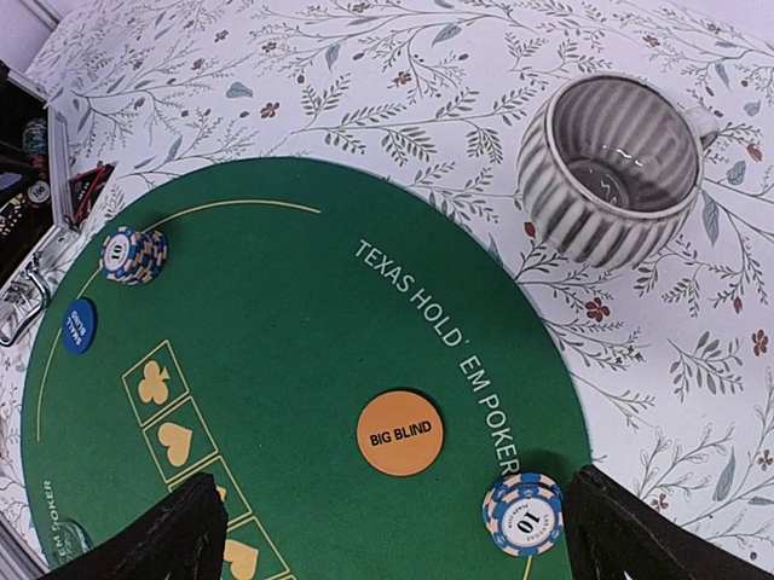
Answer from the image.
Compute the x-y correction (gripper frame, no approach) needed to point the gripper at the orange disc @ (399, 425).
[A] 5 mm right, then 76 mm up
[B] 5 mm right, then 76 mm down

B

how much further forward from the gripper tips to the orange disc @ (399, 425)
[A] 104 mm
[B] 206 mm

A

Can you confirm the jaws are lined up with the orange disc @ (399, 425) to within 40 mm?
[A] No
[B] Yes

A

